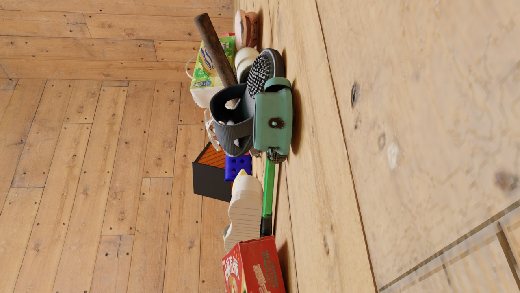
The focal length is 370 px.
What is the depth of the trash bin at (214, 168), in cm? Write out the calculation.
Opposite edges: (210, 142), (212, 198)
Real size across the line of sight ≈ 20.3 cm
Size in the image = sqrt((212 - 210)^2 + (198 - 142)^2) = 56 px
Depth = focal length * real size / size in the image = 370 * 20.3 / 56 = 134.1 cm
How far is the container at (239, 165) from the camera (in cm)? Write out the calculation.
Opposite edges: (226, 154), (226, 181)
Real size across the line of sight ≈ 8.5 cm
Size in the image = 181 - 154 = 27 px
Depth = focal length * real size / size in the image = 370 * 8.5 / 27 = 116.5 cm
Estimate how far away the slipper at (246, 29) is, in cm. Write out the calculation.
Opposite edges: (239, 9), (239, 50)
Real size across the line of sight ≈ 10.6 cm
Size in the image = 50 - 9 = 41 px
Depth = focal length * real size / size in the image = 370 * 10.6 / 41 = 95.7 cm
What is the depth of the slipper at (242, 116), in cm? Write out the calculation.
Opposite edges: (274, 49), (225, 153)
Real size across the line of sight ≈ 20.2 cm
Size in the image = sqrt((274 - 225)^2 + (153 - 49)^2) = 115 px
Depth = focal length * real size / size in the image = 370 * 20.2 / 115 = 65.0 cm
